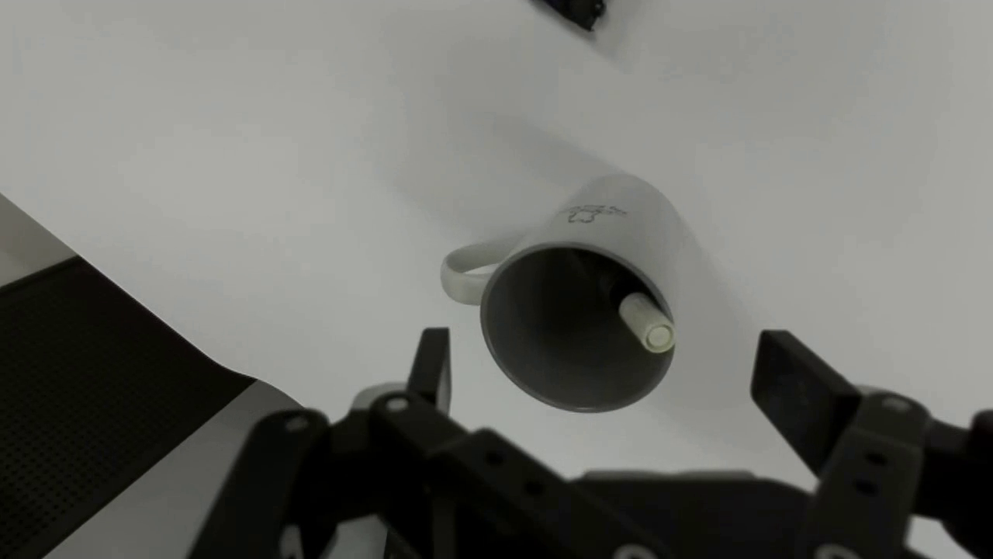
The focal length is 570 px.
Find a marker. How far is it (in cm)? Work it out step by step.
Position in the image: (644, 318)
Edge pixels: (626, 297), (670, 348)
Apparent size = √((670 - 626)² + (348 - 297)²) = 67 px
True size ≈ 2.8 cm
Distance from the camera = focal length · true size / apparent size = 570 · 2.8 / 67 = 23.8 cm
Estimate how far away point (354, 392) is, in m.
0.503
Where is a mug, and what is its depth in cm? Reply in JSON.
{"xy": [646, 221], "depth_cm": 27.1}
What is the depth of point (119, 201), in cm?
49.4
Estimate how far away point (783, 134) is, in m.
0.299
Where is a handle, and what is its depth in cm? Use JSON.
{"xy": [457, 282], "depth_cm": 28.5}
